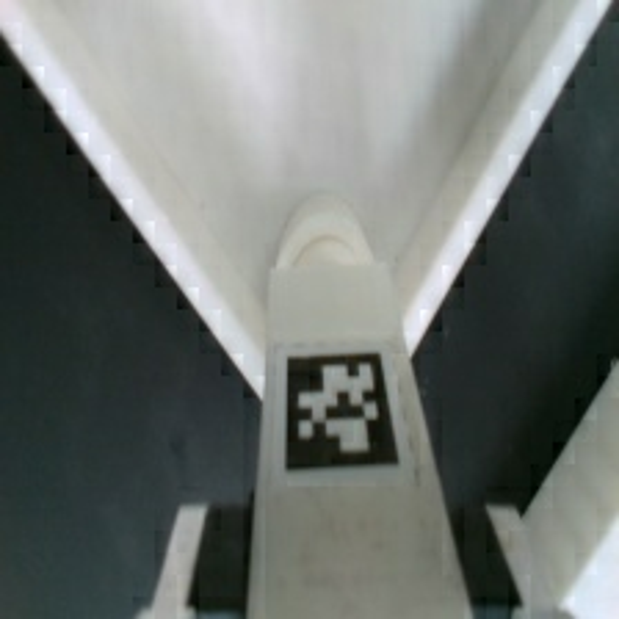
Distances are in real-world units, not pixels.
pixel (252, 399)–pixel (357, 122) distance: 0.069 meters
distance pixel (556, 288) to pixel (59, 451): 0.191 meters
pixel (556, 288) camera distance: 0.164 meters
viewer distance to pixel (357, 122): 0.150 meters
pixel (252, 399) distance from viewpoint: 0.166 meters
